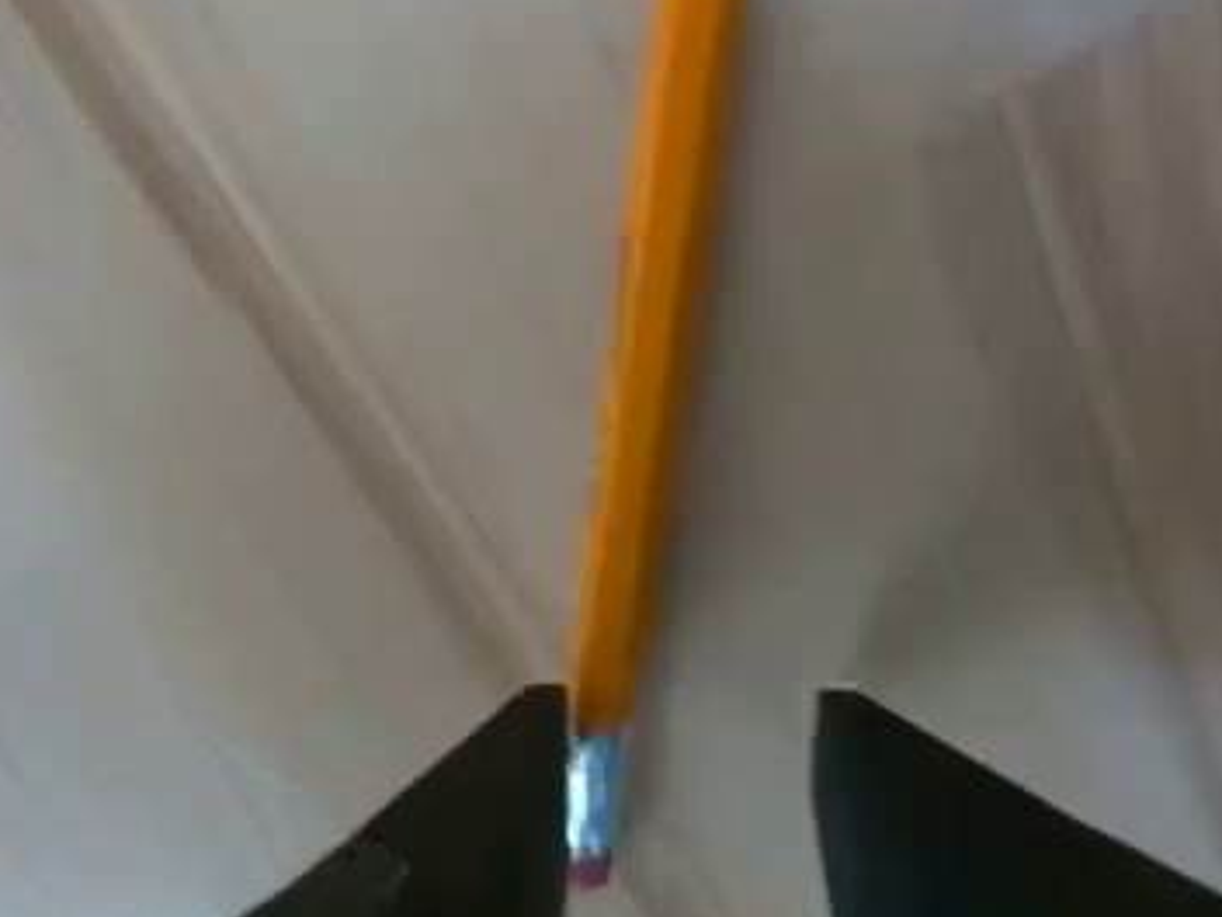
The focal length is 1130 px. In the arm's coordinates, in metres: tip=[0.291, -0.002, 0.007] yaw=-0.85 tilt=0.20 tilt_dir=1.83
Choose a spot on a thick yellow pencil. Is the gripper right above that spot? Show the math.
Thick yellow pencil: at (692, 74)
Spot straight below the gripper: (700, 706)
Gap right in the picture ≈ -0.001 m
Gap up in the picture ≈ 0.061 m
Picture right, in the arm's axes = (cos(yaw), sin(yaw)) = (cos(-0.85), sin(-0.85)) = (0.660, -0.751)
Picture up, in the arm's axes = (-sin(yaw), cos(yaw)) = (0.751, 0.660)
Move = gap right · picture right + gap up · picture up = -0.001 · (0.660, -0.751) + 0.061 · (0.751, 0.660) = (0.045, 0.041) m
New position = tip + move = (0.291, -0.002) + (0.045, 0.041) = (0.336, 0.039) m
Distance to move = √(0.045² + 0.041²) = 0.061 m
Lined up (within 0.02 m)? 0.061 ≥ 0.02, so no
